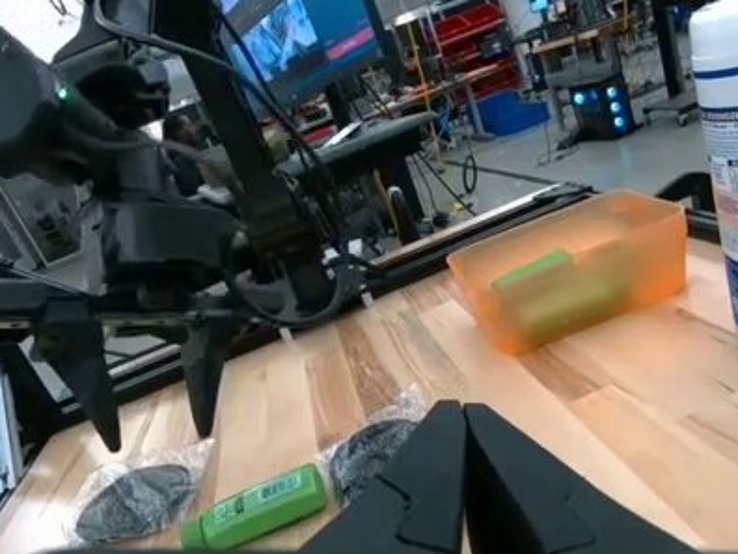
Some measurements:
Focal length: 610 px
To be in line with the orange bin near (587, 263), the fingertips should slide 5.2 inches right.
Looking down the gripper's axis, the fingertips are behind the orange bin near (587, 263) by 14.4 inches.
